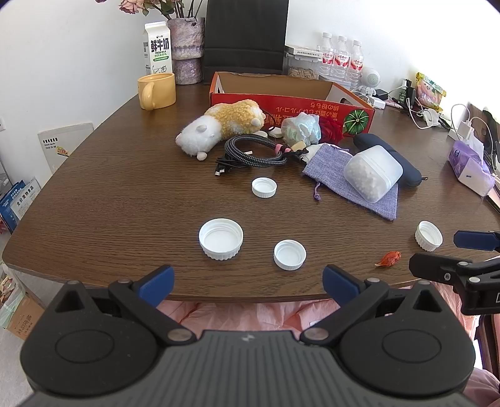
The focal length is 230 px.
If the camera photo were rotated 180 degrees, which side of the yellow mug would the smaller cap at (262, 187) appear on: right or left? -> left
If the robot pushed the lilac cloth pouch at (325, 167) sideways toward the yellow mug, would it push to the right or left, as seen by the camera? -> left
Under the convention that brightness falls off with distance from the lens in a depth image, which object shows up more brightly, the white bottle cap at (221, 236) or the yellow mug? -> the white bottle cap
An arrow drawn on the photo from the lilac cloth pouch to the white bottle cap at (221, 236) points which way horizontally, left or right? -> left
